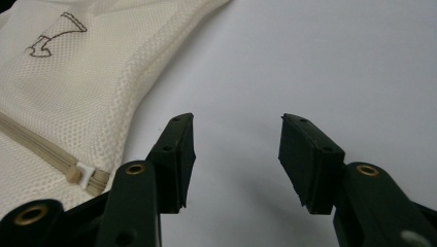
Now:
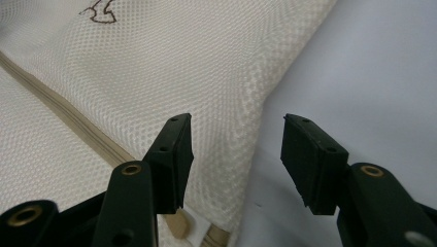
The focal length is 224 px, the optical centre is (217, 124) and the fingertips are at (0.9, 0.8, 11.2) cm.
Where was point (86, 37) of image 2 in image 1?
[24, 67]
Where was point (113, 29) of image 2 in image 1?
[49, 61]
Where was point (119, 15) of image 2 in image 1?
[54, 51]
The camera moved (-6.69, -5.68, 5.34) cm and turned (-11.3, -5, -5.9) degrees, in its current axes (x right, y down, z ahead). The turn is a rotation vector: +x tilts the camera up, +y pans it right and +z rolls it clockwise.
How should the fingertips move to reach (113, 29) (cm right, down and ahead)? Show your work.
In image 1: (49, 61)
Lens distortion: small
Without the rotation = (49, 61) rotated by (11.3, 5, 5.9) degrees = (75, -2)
Disparity in x = 75 - 113 = -38 px
Pixels from centre = 75 - 217 = -142 px
Depth = (focal length * move right - pixels from centre * move ahead) / disparity = (224 * (-6.69) - (-142) * 5.34) / (-38) = (-1498.56 - (-758.28)) / (-38) = -740.28 / (-38) = 19.5 cm
Right of the camera = (x - centre x) * depth / focal length = (113 - 217) * 19.5 / 224 = -9.1 cm
Down from the camera = (y - centre y) * depth / focal length = (29 - 124) * 19.5 / 224 = -8.3 cm
Offset = (right, down, depth) - fingertips = (-9.1, -8.3, 19.5) - (0.9, 0.8, 11.2) = (-10.0, -9.1, 8.3) cm
Would the fingertips close on that exact spot? no
